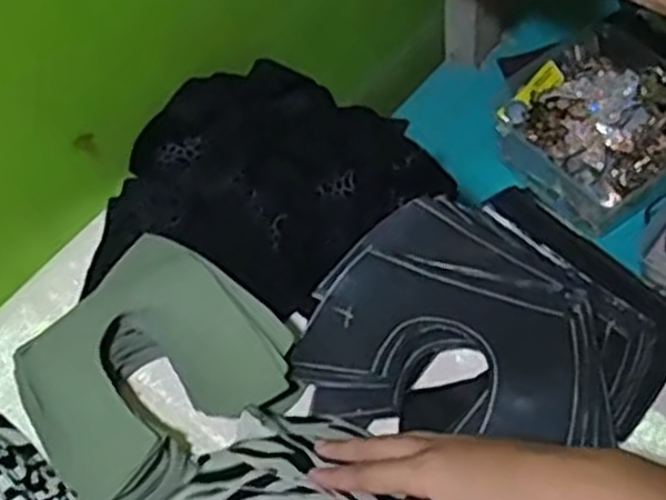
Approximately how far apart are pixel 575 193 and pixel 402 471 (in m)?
0.388

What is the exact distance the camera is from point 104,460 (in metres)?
0.538

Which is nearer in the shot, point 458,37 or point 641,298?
point 641,298

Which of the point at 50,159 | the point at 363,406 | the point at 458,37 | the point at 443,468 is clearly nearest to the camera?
the point at 443,468

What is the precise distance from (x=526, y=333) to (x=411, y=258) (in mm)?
93

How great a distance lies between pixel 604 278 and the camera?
1.860ft

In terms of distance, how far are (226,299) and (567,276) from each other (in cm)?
22.7

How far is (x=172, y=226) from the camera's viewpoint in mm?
622

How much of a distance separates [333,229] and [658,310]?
222mm

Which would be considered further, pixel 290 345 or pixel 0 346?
pixel 0 346

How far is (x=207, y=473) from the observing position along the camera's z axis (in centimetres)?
49.7

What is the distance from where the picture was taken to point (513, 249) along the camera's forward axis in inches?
22.74

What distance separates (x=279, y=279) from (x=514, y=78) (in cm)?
40.4

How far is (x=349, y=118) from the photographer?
63.1 centimetres

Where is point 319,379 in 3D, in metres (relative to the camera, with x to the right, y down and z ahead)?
(-0.009, 0.085, 0.559)

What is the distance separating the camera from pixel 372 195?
60.1 centimetres

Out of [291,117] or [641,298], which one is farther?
[291,117]

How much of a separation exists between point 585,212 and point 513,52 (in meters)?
0.246

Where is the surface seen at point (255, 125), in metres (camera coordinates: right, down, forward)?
(-0.057, -0.092, 0.633)

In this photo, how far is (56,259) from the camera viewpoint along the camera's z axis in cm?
64.7

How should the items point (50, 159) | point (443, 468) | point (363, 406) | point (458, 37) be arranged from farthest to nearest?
point (458, 37) → point (50, 159) → point (363, 406) → point (443, 468)

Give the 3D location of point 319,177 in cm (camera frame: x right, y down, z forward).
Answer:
(-0.9, -5.0, 59.2)

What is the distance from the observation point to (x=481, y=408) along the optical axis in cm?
53.1
